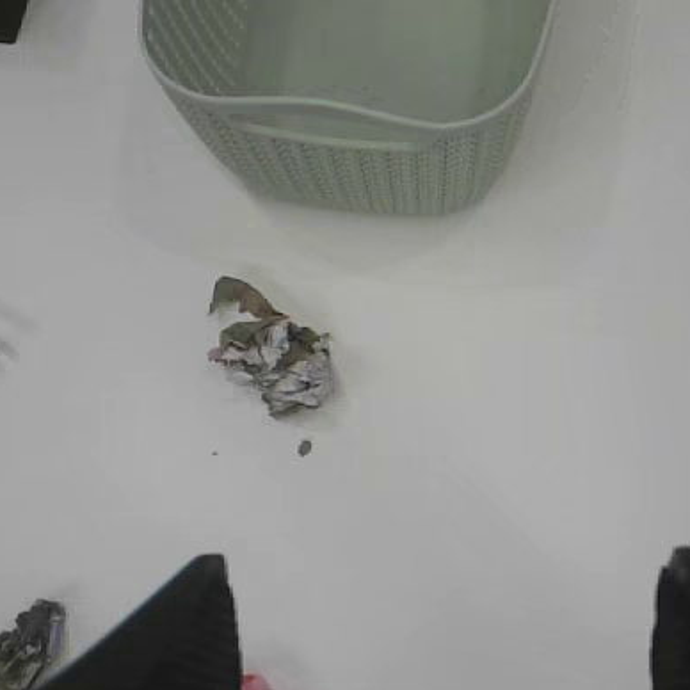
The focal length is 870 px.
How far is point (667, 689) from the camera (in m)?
0.113
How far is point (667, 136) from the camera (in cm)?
41.0
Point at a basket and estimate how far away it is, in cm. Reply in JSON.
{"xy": [349, 150], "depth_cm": 32.6}
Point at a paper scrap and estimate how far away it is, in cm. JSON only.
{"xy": [272, 356], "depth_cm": 36.1}
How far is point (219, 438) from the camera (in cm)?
36.9
